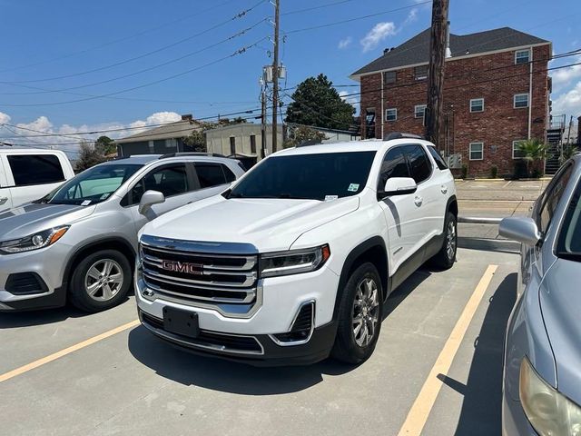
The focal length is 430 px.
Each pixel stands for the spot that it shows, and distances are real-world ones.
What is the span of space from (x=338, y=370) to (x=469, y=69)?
3179 cm

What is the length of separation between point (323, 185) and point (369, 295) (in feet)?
3.70

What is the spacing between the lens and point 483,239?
7.72m

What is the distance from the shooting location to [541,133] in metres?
28.7

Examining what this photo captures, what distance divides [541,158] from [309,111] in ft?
132

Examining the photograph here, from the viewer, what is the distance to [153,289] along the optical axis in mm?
3377

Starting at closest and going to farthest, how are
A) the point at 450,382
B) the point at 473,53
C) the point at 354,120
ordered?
the point at 450,382, the point at 473,53, the point at 354,120

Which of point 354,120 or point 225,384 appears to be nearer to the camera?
point 225,384

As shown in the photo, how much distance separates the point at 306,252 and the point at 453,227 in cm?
393

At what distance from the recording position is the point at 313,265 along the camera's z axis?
2.93 meters

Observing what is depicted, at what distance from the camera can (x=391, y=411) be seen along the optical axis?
2.88 meters

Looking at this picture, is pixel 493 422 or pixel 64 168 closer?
pixel 493 422

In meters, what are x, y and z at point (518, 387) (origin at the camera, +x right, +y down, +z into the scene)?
(0.94, 0.70, 1.77)

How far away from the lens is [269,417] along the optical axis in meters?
2.87

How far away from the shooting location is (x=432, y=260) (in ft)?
19.6

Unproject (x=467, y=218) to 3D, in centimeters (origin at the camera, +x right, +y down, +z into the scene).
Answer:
(350, 1, 852)

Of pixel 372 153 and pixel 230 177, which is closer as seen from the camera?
pixel 372 153

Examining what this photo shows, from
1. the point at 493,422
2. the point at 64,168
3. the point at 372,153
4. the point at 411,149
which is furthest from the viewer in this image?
the point at 64,168

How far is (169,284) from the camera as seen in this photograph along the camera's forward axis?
3.25 meters

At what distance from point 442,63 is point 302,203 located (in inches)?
314

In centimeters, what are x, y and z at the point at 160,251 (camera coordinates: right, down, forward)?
(-99, 25, 328)

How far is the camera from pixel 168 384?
3.33 m

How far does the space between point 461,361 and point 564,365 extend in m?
2.04
